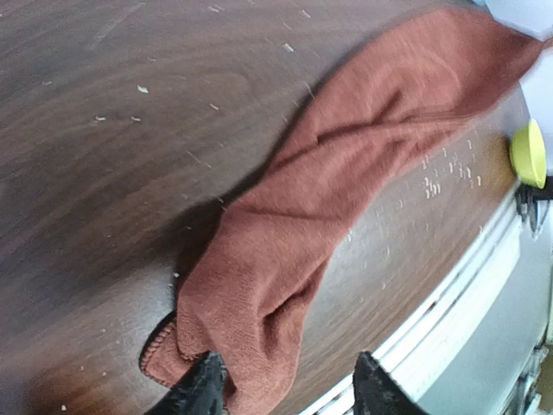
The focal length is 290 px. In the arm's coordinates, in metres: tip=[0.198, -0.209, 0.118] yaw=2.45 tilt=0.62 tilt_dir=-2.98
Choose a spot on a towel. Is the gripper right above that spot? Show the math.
Towel: at (441, 68)
Where the gripper would land: (232, 311)
Error right in the image ~ 0.270 m
Error up in the image ~ 0.251 m
Image right, in the arm's axes = (cos(yaw), sin(yaw)) = (cos(2.45), sin(2.45)) = (-0.770, 0.638)
Image up, in the arm's axes = (-sin(yaw), cos(yaw)) = (-0.638, -0.770)
Move = error right * image right + error up * image up = 0.270 * (-0.770, 0.638) + 0.251 * (-0.638, -0.770) = (-0.368, -0.021) m
New position = tip + move = (0.198, -0.209) + (-0.368, -0.021) = (-0.170, -0.230) m
Length of the move = sqrt((-0.368)**2 + (-0.021)**2) = 0.369 m
Lined up (within 0.02 m)? 0.369 >= 0.02, so no
